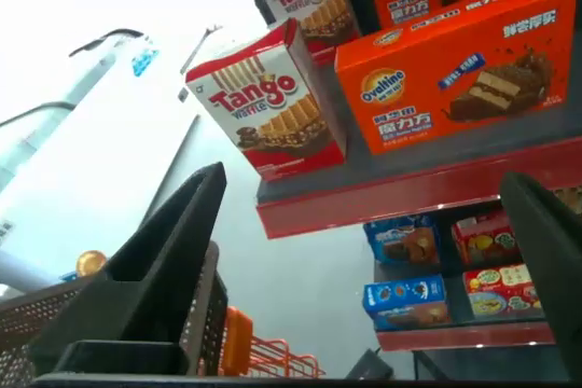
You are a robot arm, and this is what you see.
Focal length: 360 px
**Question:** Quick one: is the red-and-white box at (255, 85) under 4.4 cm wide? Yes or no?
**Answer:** no

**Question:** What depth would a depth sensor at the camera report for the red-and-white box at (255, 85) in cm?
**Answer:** ~30.0 cm

